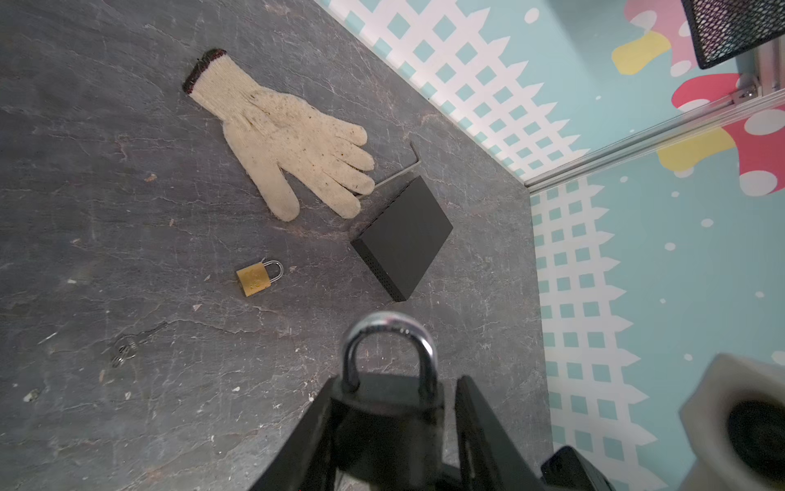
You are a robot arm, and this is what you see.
measured fingertip distance to the black padlock located at column 388, row 410 (centimetres) = 2.4
lateral correction for the cream knitted glove = left
forward distance from fingertips along the tool axis to the cream knitted glove (centimetres) = 26.9
fingers to the black box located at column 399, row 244 forward along the approach axis (centimetres) = 26.7
side offset from the gripper to the small brass padlock located at column 254, row 278 (centimetres; count right as positive) = -13.4
